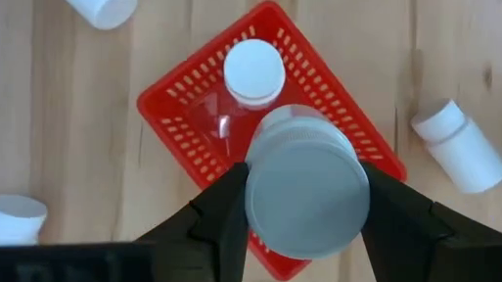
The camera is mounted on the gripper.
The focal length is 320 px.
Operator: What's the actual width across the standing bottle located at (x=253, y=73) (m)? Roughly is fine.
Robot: ~0.04 meters
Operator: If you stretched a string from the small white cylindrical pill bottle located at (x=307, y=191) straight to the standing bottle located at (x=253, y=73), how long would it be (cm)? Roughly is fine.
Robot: ~11 centimeters
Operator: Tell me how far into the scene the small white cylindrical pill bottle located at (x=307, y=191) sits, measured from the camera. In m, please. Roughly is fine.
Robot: ~0.09 meters
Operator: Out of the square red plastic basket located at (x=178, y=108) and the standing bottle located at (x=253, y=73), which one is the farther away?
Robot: the square red plastic basket
